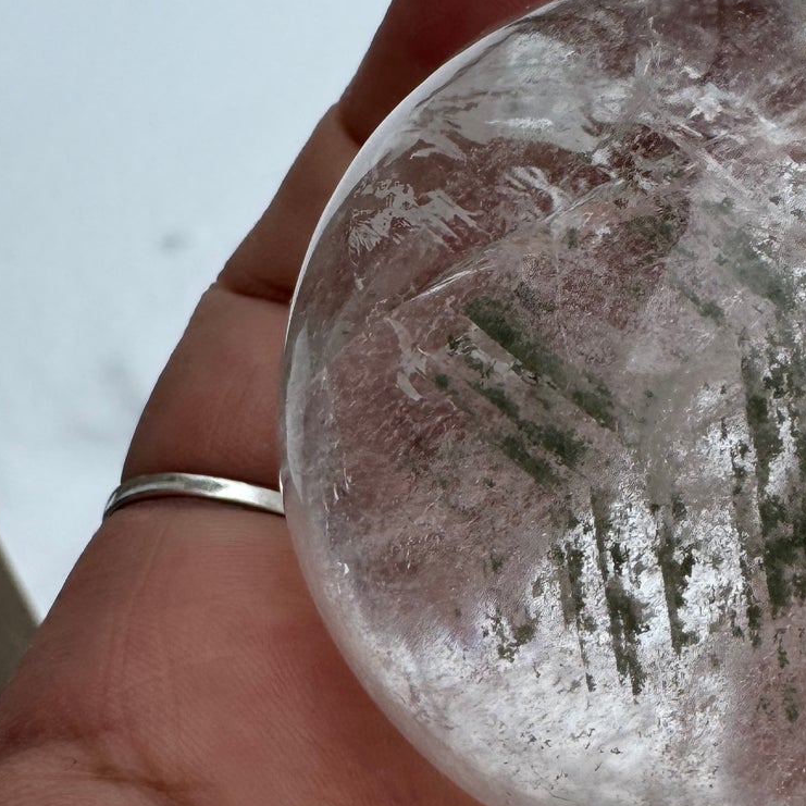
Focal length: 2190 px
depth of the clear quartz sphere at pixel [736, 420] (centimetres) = 13.5
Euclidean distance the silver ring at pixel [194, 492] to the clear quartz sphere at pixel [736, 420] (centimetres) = 6.2
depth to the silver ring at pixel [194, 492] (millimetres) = 181
